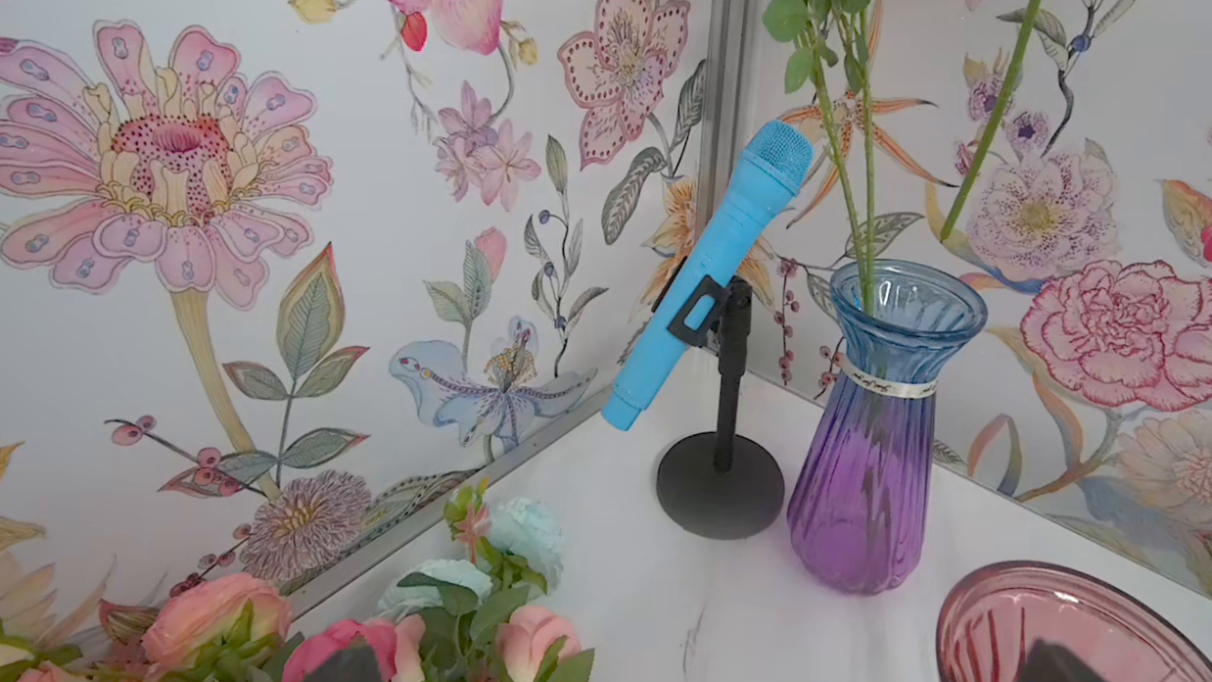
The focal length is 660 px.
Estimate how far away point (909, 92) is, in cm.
60.4
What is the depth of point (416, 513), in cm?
55.1
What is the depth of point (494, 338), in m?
0.566
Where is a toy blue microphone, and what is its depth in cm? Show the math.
Location: (768, 178)
Edge pixels: (617, 427), (795, 130)
Span in pixels = √((795 − 617)² + (427 − 130)²) = 346 px
Real span ≈ 22.8 cm
Depth = focal length × real span / span in pixels = 660 × 22.8 / 346 = 43.5 cm
